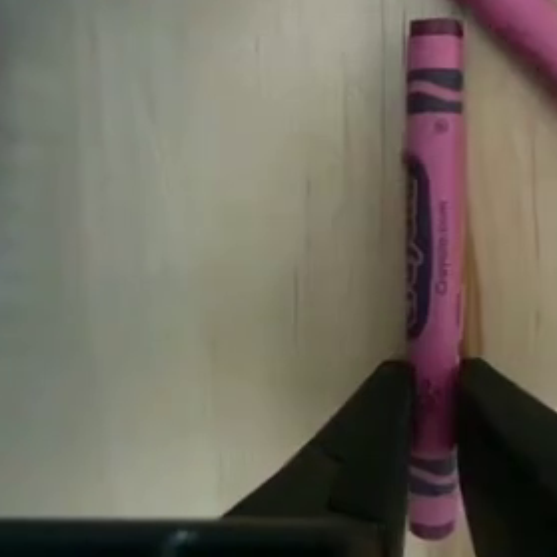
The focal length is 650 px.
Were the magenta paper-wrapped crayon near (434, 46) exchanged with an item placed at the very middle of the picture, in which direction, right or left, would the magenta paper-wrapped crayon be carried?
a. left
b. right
a.
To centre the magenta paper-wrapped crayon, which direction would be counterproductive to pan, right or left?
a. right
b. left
b.
